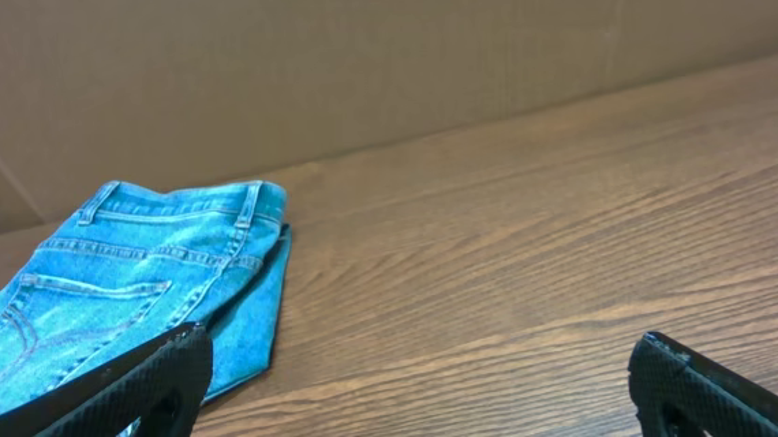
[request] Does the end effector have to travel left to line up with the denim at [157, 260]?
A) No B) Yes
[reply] B)
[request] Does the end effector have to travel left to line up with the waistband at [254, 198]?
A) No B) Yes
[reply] B)
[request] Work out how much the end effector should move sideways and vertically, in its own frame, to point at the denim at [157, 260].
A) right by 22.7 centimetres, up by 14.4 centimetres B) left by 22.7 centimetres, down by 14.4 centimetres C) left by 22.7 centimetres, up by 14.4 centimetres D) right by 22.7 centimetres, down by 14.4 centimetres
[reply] B)
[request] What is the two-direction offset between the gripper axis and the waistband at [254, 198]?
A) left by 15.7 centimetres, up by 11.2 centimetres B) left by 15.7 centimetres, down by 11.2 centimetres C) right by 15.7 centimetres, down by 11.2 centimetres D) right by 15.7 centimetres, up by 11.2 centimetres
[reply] B)
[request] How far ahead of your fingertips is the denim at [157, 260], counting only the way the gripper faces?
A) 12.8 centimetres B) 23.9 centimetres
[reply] B)
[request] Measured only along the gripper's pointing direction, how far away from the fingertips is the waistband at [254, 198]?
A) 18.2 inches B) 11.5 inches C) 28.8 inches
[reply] B)
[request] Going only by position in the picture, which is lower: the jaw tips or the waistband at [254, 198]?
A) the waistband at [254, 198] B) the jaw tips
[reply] B)
